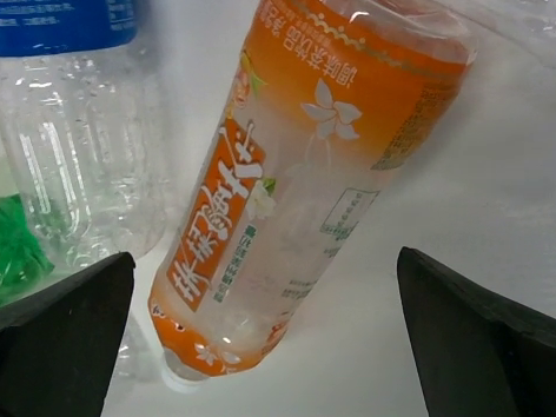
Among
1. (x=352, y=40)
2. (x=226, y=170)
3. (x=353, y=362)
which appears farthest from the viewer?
(x=353, y=362)

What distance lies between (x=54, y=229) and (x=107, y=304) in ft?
0.297

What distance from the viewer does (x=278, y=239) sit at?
0.156m

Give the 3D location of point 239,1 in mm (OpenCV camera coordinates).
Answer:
(-15, -83, 186)

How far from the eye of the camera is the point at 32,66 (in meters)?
0.174

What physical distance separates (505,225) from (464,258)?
0.022 m

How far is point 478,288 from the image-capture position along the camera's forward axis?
0.355 feet

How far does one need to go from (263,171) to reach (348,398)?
6.62 inches

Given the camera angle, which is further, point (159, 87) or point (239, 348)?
point (159, 87)

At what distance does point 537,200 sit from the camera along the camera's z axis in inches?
6.71

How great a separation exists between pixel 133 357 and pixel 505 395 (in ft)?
0.971

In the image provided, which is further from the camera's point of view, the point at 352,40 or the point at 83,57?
the point at 83,57

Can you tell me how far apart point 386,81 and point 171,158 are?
14.5 centimetres

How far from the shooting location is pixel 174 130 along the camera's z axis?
227 millimetres

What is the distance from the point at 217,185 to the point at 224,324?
6.0cm

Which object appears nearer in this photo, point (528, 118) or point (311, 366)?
point (528, 118)

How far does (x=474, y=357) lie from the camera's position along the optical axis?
0.093 metres

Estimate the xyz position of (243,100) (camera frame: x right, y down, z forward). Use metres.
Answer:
(-0.010, -0.032, 0.140)

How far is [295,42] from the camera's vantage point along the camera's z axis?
0.121 m

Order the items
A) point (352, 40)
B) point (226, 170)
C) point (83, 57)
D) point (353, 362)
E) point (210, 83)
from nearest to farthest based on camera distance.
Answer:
point (352, 40) < point (226, 170) < point (83, 57) < point (210, 83) < point (353, 362)

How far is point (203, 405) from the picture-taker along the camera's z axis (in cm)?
32.0

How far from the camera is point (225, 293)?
0.178 m

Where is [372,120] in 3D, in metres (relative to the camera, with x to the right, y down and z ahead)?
(0.025, -0.023, 0.122)
